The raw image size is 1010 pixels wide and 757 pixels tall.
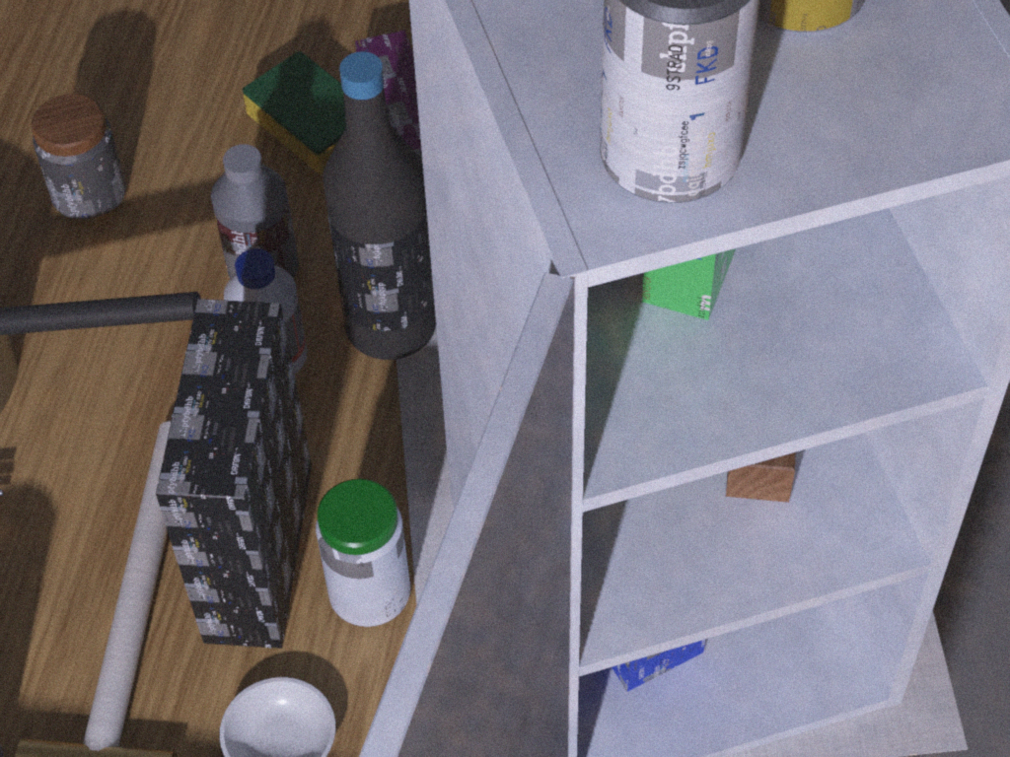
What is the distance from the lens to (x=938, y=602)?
2.478 meters

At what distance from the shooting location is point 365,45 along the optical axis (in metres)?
1.743

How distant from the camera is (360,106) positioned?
4.526ft

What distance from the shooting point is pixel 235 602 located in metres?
1.390

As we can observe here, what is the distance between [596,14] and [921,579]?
1.583 feet

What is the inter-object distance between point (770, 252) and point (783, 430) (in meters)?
0.123

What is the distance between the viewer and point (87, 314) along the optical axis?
1.492 m

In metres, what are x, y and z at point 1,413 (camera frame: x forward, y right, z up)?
(1.572, -0.406, -0.028)

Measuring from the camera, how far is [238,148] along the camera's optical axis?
1547mm

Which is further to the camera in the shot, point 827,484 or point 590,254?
point 827,484

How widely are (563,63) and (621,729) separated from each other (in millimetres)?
600

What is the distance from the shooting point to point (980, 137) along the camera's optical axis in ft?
2.999

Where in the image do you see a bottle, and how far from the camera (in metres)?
(252,210), 1.555 metres

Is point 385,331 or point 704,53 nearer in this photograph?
point 704,53

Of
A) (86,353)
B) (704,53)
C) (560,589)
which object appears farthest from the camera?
(86,353)

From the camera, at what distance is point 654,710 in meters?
1.396

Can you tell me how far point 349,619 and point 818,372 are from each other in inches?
19.69

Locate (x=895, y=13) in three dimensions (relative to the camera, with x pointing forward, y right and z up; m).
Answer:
(0.962, 0.192, 0.180)
